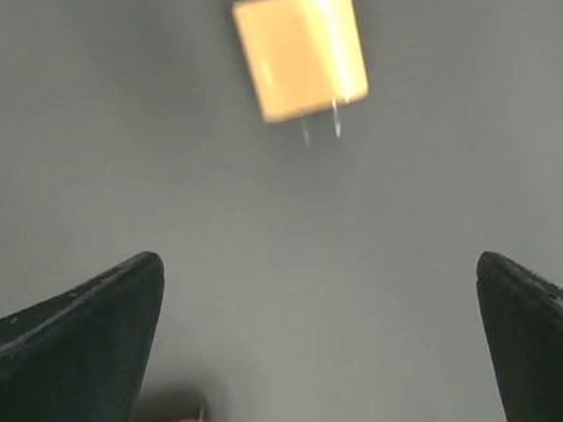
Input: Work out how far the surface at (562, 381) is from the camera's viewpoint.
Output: ~3.7 inches
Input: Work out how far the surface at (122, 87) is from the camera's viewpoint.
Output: ~8.3 inches
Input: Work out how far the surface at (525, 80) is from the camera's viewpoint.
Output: ~8.9 inches
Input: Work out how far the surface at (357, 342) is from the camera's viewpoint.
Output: ~10.7 inches
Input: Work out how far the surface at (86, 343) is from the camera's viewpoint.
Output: ~4.1 inches
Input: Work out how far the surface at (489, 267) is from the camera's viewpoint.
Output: ~5.3 inches
